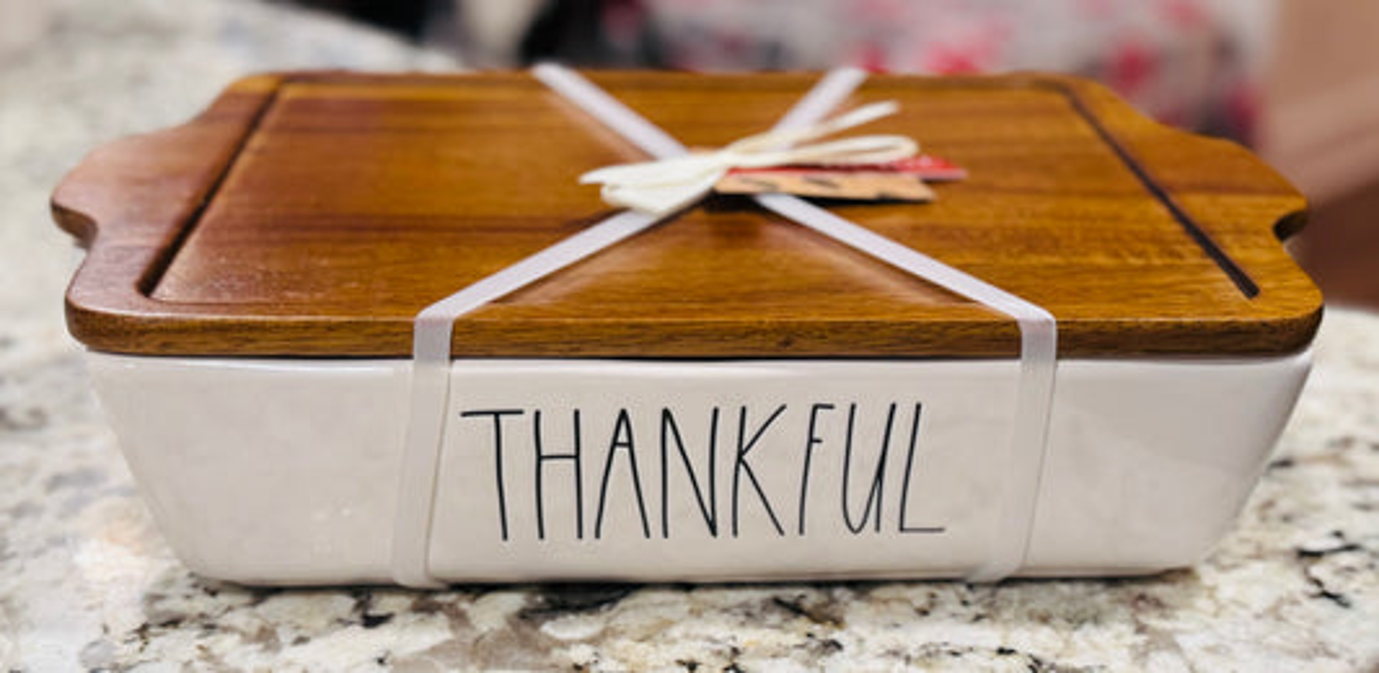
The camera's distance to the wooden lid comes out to 516 millimeters.
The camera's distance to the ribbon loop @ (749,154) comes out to 597 millimeters.
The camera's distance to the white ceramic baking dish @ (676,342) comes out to 490 millimeters.
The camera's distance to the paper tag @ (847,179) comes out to 583 millimeters.
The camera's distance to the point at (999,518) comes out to 518 millimeters.
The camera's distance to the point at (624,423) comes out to 497 millimeters.
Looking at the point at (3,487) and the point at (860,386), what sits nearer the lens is the point at (860,386).
